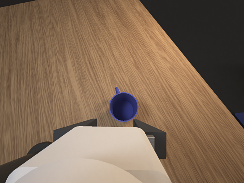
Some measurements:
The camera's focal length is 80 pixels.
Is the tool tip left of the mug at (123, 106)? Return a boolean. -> True
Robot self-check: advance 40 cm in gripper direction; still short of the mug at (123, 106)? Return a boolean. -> False
